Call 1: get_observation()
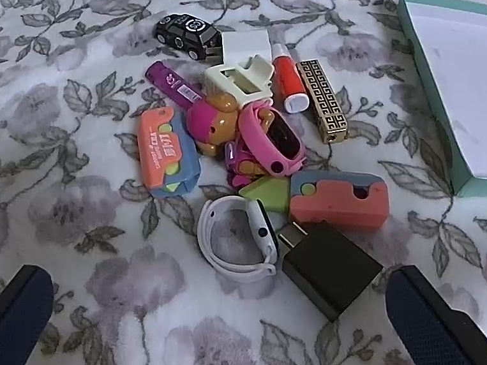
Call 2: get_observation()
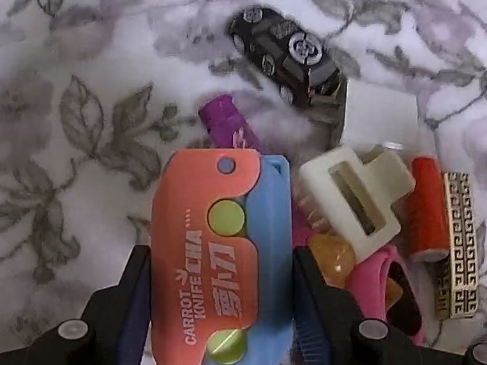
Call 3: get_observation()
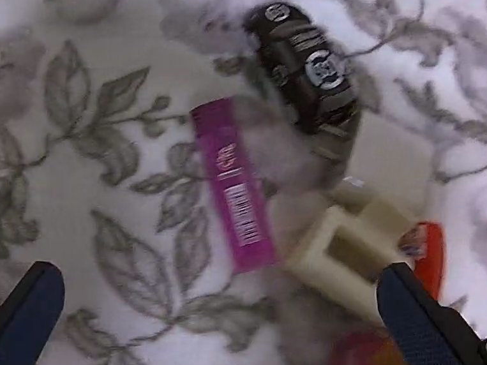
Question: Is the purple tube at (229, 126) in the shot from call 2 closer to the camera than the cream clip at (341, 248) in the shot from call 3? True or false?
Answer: false

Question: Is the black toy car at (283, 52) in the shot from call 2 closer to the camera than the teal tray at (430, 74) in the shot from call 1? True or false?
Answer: true

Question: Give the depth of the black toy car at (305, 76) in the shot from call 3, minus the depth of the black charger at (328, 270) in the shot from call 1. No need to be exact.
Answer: -2 in

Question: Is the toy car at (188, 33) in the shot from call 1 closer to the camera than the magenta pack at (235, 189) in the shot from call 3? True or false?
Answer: false

